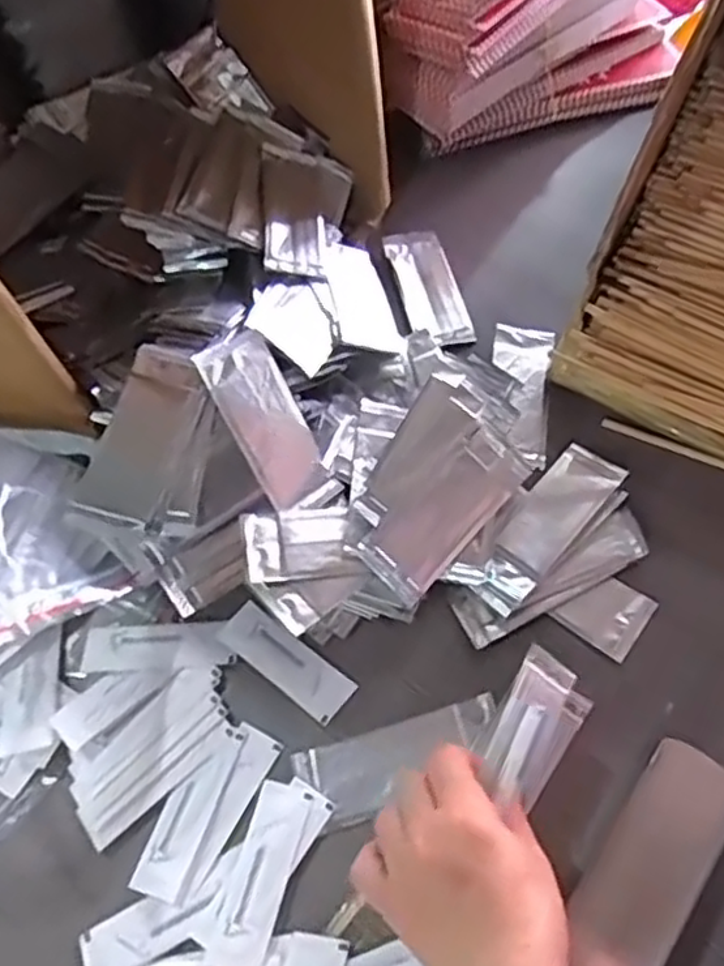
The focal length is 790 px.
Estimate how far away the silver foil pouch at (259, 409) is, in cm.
50.9
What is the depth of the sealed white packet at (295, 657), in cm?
49.9
